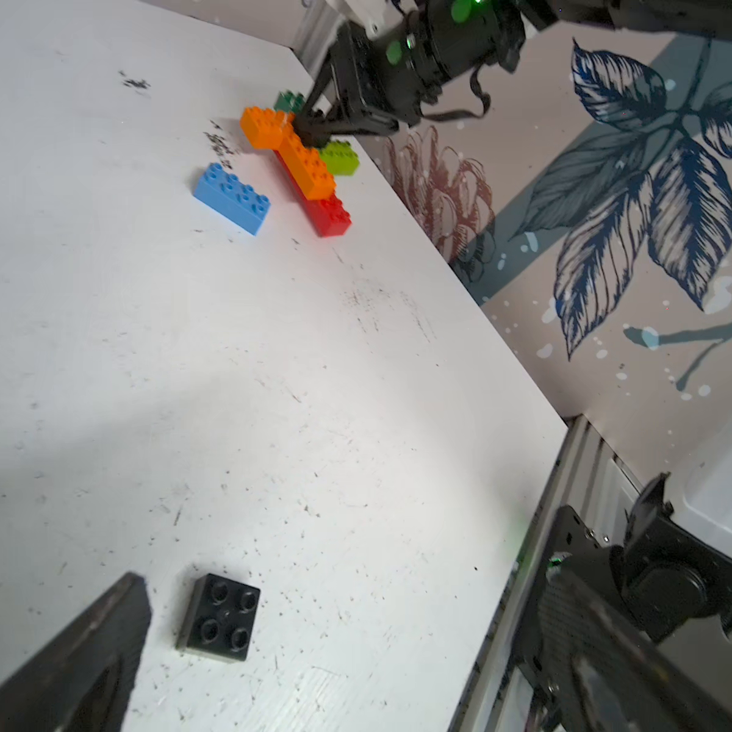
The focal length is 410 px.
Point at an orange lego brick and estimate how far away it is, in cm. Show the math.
Position in the image: (263, 123)
Edges: (241, 126), (287, 132)
Size in pixels = √((287 − 241)² + (132 − 126)²) = 46 px
Real size ≈ 4.8 cm
Depth = focal length × real size ÷ size in pixels = 410 × 4.8 ÷ 46 = 42.8 cm
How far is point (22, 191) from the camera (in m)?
0.280
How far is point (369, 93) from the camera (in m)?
0.355
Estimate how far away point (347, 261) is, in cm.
46.8
